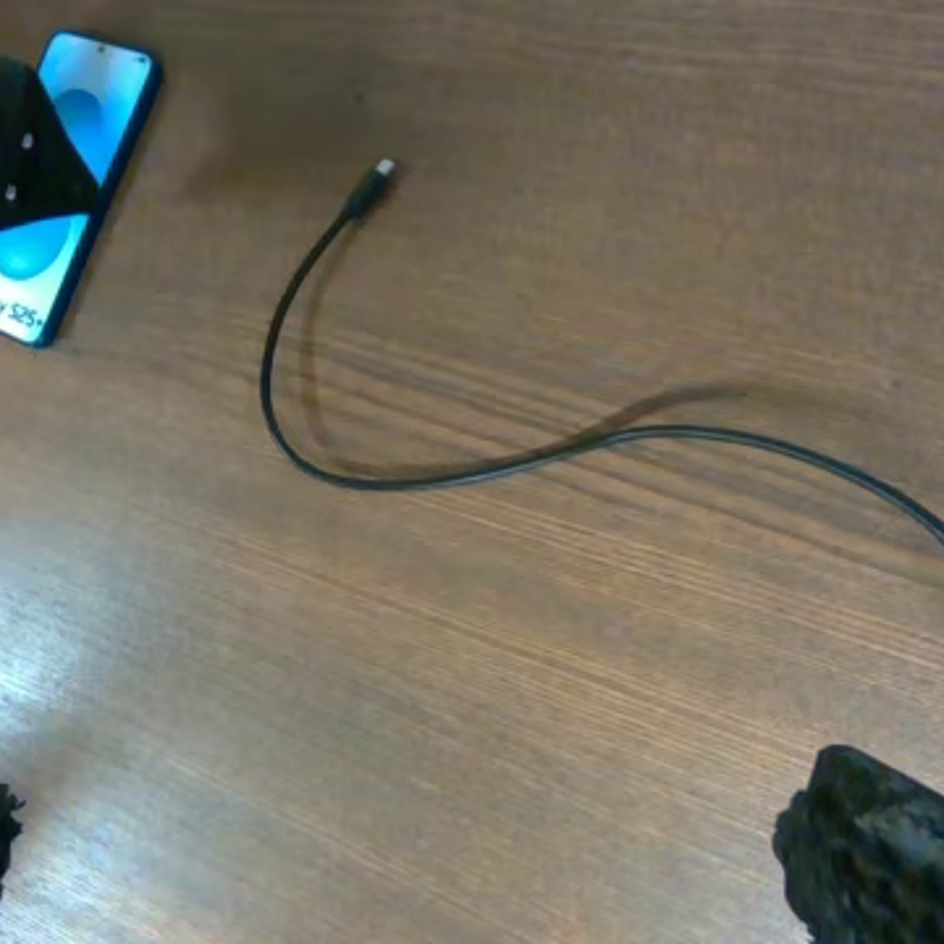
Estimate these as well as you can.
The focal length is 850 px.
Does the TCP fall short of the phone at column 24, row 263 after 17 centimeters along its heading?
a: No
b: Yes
b
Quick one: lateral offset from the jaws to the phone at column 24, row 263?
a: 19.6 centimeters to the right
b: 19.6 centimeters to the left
b
